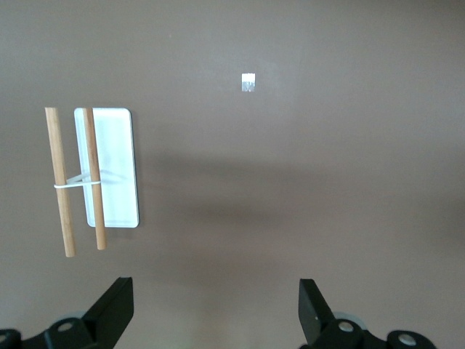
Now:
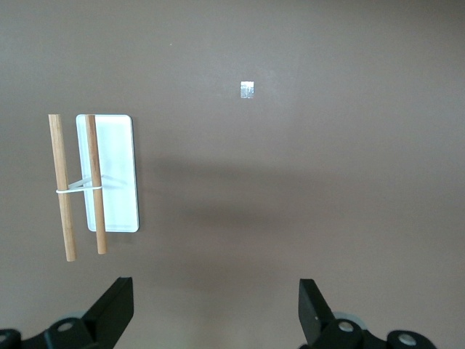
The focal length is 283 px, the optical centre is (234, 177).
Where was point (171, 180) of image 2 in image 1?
[171, 175]
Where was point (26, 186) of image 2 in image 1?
[24, 181]
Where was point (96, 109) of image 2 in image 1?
[94, 103]
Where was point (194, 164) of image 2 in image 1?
[194, 159]
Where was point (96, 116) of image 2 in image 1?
[95, 110]
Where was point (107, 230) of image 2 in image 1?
[106, 225]
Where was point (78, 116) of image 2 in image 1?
[76, 110]
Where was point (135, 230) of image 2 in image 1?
[135, 225]
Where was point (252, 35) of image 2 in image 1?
[253, 27]
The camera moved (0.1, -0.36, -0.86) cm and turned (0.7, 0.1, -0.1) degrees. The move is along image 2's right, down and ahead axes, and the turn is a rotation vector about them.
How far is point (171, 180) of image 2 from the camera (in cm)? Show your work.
In image 1: (171, 175)
Lens distortion: small
Corrected for the turn = (171, 175) rotated by (-0.7, -0.1, 0.1) degrees = (170, 178)
Shift in y = 178 - 180 = -2 px, too small to triangulate
Estimated depth: about 57.2 cm
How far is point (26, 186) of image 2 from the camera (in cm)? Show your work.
In image 1: (24, 181)
Lens distortion: small
Corrected for the turn = (24, 181) rotated by (-0.7, -0.1, 0.1) degrees = (23, 184)
Shift in x = 23 - 26 = -3 px, too small to triangulate
Estimated depth: about 58.0 cm
